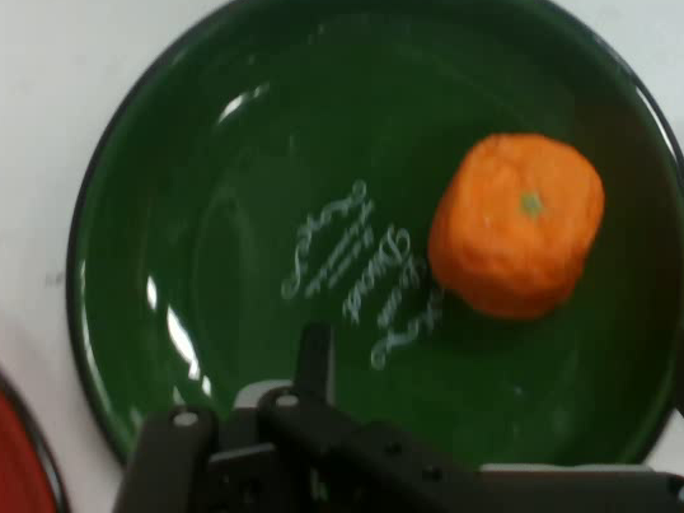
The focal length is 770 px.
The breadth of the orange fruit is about 5.2 centimeters.
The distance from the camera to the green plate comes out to 31.1 centimeters.
